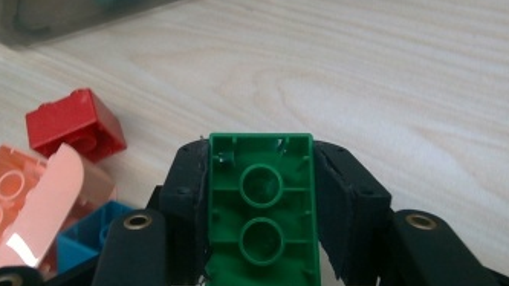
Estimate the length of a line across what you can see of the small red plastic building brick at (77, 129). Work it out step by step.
Physical size ≈ 3.8 cm
Opposite edges: (32, 148), (113, 115)
Size in the image = √((113 - 32)² + (148 - 115)²) = 87 px
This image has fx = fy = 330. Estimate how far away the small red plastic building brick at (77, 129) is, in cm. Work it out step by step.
Depth = focal length · physical size / size in the image = 330 · 3.8 / 87 = 14.4 cm
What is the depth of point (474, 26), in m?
0.174
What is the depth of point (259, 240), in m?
0.087
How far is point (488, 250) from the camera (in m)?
0.132
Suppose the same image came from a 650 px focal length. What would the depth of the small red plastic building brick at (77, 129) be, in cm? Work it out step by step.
Depth = focal length · physical size / size in the image = 650 · 3.8 / 87 = 28.4 cm
